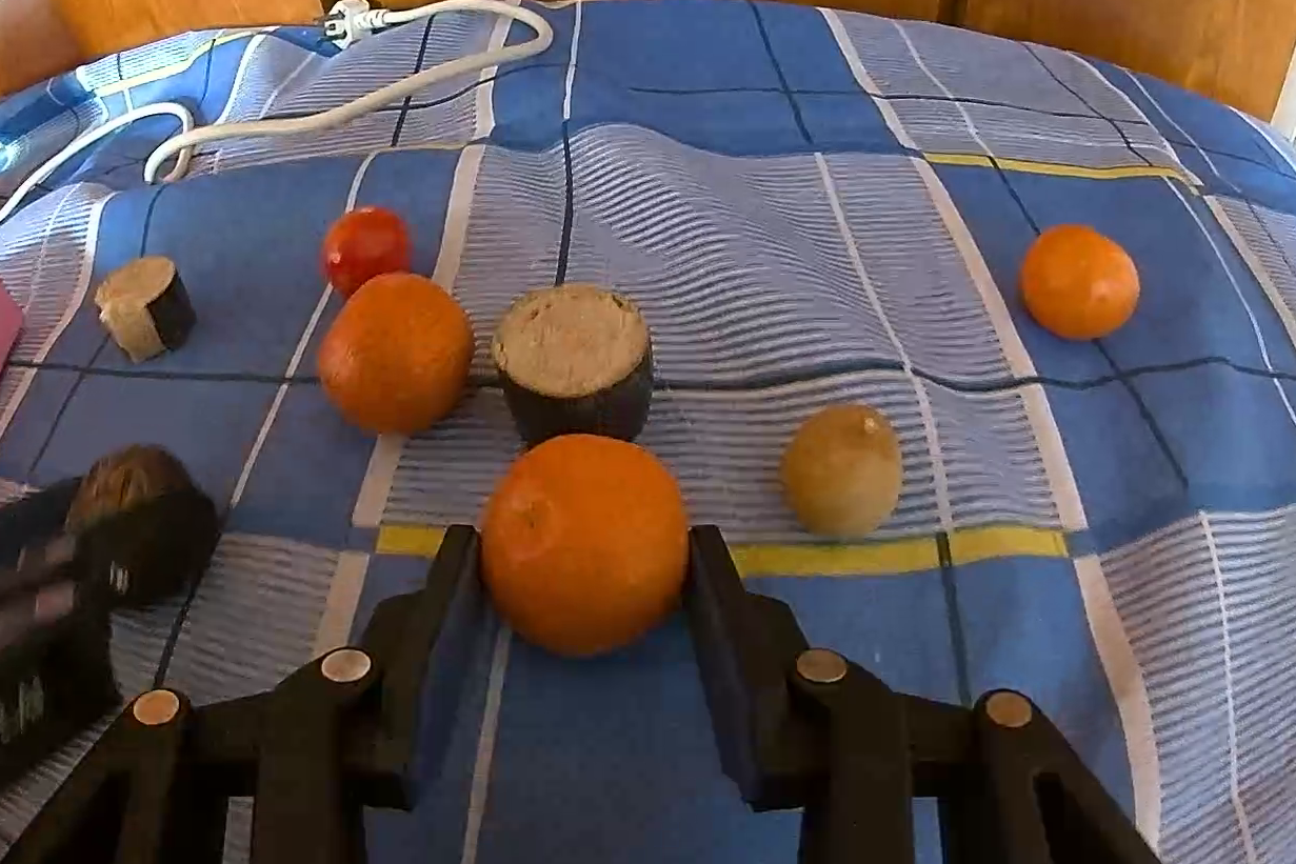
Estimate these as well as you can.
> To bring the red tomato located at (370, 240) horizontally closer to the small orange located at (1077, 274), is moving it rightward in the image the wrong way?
no
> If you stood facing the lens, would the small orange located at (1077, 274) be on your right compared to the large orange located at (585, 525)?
no
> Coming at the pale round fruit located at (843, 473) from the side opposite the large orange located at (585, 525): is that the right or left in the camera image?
right
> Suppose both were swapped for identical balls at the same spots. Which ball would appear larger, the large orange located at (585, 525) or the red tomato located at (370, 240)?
the large orange
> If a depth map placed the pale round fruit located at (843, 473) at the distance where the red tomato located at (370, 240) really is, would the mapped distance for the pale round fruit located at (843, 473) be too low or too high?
too high
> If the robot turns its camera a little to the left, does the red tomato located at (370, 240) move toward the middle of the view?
yes
